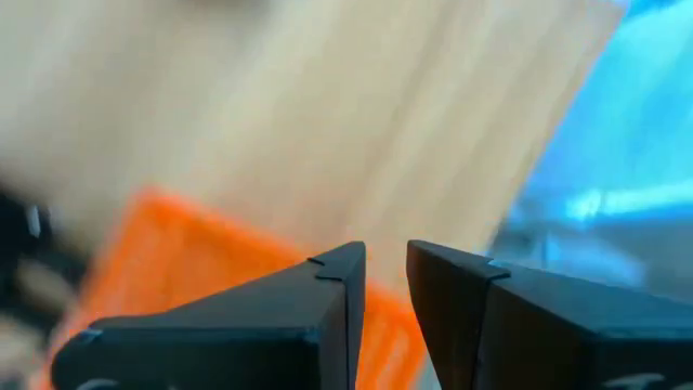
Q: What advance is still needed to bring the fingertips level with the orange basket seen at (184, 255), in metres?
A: 0.100 m
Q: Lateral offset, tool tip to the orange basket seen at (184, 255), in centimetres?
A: 11.6 cm left
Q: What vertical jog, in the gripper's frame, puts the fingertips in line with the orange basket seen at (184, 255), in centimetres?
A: 5.5 cm down
